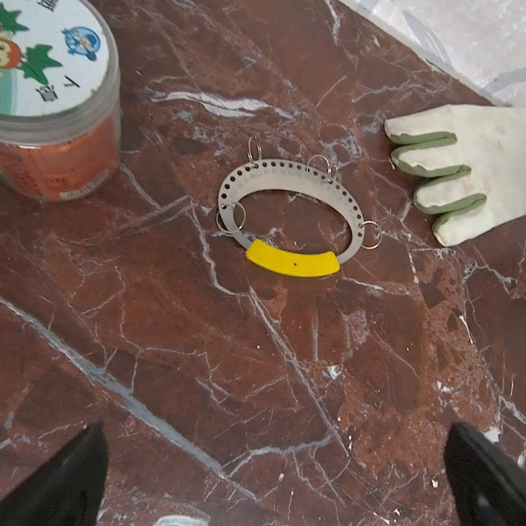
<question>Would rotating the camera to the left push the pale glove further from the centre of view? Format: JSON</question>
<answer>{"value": "yes"}</answer>
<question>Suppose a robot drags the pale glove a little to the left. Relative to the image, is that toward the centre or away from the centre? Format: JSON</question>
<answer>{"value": "toward the centre"}</answer>
